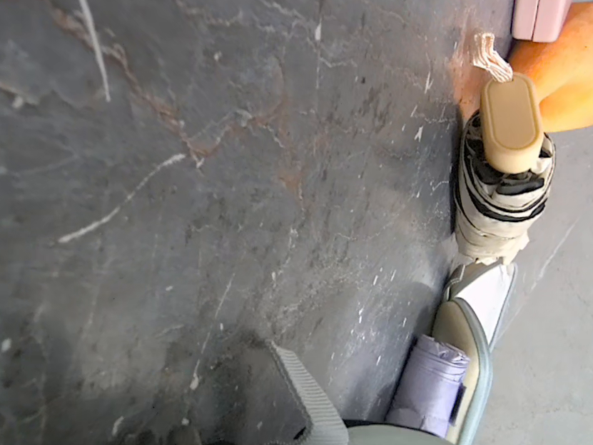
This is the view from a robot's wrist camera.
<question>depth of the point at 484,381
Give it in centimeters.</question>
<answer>45.8 centimeters or so.</answer>
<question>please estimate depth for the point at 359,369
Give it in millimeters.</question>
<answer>292 millimeters.</answer>
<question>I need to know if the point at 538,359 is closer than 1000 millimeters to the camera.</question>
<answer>Yes.</answer>
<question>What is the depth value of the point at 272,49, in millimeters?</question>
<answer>Estimated at 116 millimeters.</answer>
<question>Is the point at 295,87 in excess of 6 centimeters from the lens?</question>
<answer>Yes.</answer>
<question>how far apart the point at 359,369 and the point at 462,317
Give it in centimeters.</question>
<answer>Straight line: 21.0 centimeters.</answer>
